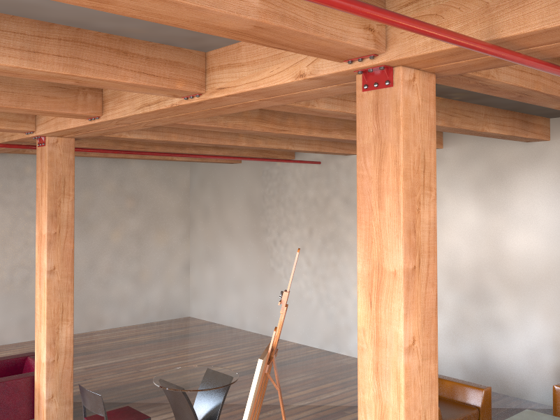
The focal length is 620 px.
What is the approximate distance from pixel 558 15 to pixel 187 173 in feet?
36.2

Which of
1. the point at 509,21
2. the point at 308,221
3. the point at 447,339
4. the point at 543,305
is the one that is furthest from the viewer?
the point at 308,221

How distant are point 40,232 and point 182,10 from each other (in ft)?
15.6

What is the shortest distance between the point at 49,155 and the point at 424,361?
4.58 meters

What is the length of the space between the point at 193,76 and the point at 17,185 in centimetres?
779

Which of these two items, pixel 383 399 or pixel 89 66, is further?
pixel 89 66

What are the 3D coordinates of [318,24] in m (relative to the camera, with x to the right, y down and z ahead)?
(0.16, -0.78, 2.58)

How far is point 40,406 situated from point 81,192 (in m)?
5.63

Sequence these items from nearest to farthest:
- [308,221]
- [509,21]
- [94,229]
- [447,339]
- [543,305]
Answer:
[509,21], [543,305], [447,339], [308,221], [94,229]

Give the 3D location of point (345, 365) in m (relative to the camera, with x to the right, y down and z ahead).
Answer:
(0.96, 2.28, 9.18)

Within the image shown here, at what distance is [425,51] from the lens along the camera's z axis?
2725 millimetres

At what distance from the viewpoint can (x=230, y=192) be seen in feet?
39.1

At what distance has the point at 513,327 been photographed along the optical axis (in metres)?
7.69

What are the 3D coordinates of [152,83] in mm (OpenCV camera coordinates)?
(-771, -767, 3713)

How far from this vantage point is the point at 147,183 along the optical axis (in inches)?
483

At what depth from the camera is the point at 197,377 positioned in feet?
17.5

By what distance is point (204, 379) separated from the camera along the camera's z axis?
5290 millimetres

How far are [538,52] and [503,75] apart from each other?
93 cm

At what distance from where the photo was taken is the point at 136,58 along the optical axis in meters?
3.64

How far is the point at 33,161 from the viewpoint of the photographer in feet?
35.4

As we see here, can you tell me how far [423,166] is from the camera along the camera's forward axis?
122 inches

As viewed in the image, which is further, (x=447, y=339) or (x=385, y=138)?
(x=447, y=339)

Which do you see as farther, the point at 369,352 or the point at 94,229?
the point at 94,229
